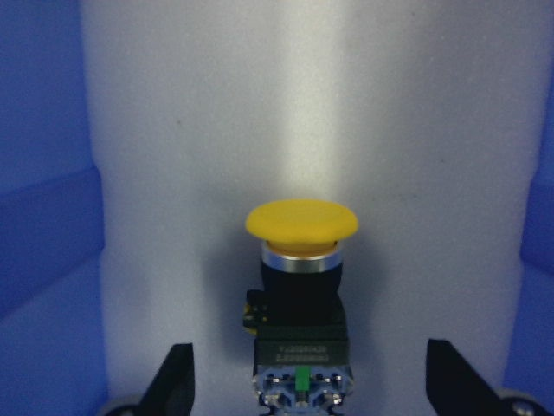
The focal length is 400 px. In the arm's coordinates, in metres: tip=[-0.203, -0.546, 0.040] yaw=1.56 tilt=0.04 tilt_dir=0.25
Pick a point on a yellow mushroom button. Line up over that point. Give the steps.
Yellow mushroom button: at (295, 225)
Spot straight below the gripper: (308, 353)
Offset right in the picture ≈ -0.005 m
Offset up in the picture ≈ 0.054 m
Picture right, in the arm's axes = (cos(yaw), sin(yaw)) = (cos(1.56), sin(1.56)) = (0.011, 1.000)
Picture up, in the arm's axes = (-sin(yaw), cos(yaw)) = (-1.000, 0.011)
Move = offset right × picture right + offset up × picture up = -0.005 × (0.011, 1.000) + 0.054 × (-1.000, 0.011) = (-0.054, -0.004) m
Target = tip + move = (-0.203, -0.546) + (-0.054, -0.004) = (-0.257, -0.550) m
Distance to move = √((-0.054)² + (-0.004)²) = 0.054 m
Lined up before moving (within 0.02 m)? 0.054 ≥ 0.02, so no
